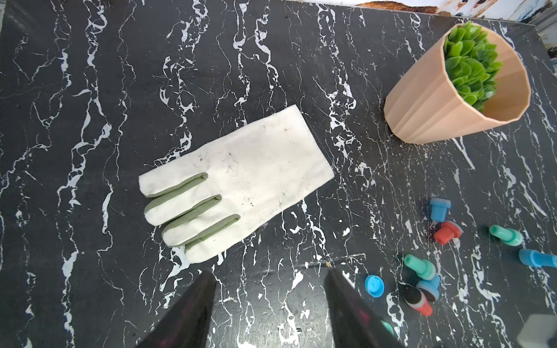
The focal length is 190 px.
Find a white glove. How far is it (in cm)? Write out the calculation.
Position in the image: (254, 172)
Edge pixels: (159, 224), (316, 144)
Apparent span = sqrt((316 - 159)^2 + (224 - 144)^2) = 176 px
Real span: about 24.6 cm
Distance = focal length * real span / apparent span = 190 * 24.6 / 176 = 26.6 cm
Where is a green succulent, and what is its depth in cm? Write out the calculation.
Position in the image: (473, 68)
Edge pixels: (453, 29), (493, 94)
Apparent span = sqrt((493 - 453)^2 + (94 - 29)^2) = 76 px
Real span: about 9.7 cm
Distance = focal length * real span / apparent span = 190 * 9.7 / 76 = 24.2 cm
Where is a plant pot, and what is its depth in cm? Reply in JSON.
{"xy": [428, 114], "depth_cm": 27.1}
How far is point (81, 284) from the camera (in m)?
0.23
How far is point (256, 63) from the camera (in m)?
0.33
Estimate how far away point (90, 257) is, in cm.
23.6
